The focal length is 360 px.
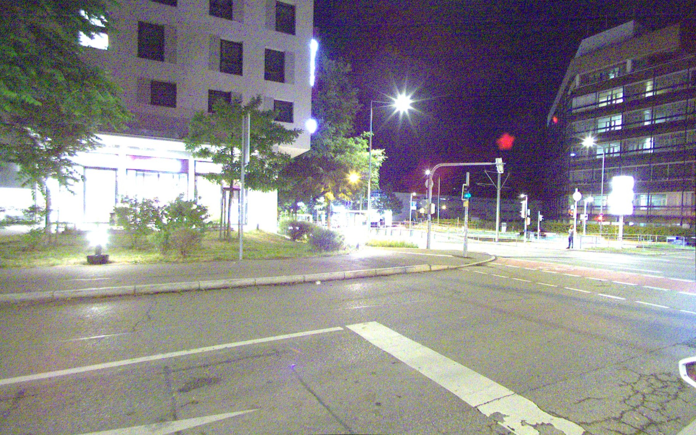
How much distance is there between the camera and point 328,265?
9294 mm

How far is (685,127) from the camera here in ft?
151

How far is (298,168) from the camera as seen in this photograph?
33.6 metres

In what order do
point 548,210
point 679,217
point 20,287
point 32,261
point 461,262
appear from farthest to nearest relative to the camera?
point 548,210 → point 679,217 → point 461,262 → point 32,261 → point 20,287

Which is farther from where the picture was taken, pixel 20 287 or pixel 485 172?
pixel 485 172

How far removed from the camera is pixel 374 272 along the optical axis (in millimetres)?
9282

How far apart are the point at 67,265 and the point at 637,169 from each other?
211ft

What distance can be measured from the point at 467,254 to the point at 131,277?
468 inches

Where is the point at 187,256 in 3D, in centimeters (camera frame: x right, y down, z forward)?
(-420, 89, 918)

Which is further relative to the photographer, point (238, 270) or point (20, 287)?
point (238, 270)

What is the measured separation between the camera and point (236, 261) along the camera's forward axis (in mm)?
9014

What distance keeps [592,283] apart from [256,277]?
7.88 m

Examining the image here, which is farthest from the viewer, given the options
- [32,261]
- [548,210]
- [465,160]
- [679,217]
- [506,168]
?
[548,210]

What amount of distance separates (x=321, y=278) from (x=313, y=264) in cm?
109

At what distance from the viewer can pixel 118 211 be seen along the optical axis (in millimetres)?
10667

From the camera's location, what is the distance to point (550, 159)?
3013 inches

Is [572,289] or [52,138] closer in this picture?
[572,289]

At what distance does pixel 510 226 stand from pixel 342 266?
6208cm

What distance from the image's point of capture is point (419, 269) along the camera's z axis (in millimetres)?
10269

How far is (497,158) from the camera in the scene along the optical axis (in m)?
25.2

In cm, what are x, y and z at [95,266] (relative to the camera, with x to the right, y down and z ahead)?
(-525, 93, 736)

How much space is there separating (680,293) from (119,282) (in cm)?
1126

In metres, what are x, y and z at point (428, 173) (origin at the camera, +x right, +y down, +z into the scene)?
(4.86, -2.77, 22.23)
